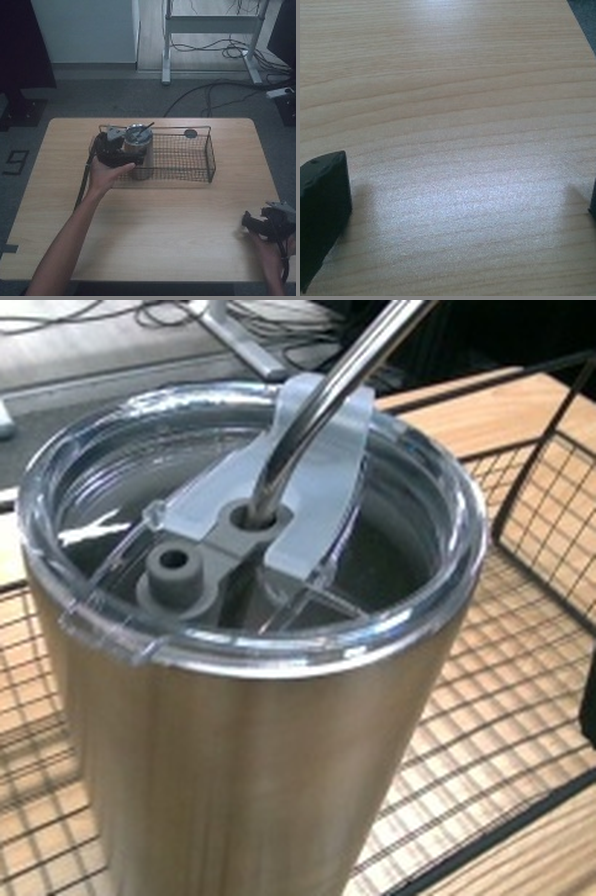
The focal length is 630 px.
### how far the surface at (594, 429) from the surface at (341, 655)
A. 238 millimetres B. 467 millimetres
B

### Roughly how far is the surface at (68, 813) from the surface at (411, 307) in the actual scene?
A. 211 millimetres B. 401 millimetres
A

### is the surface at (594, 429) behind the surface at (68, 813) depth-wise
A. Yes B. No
A

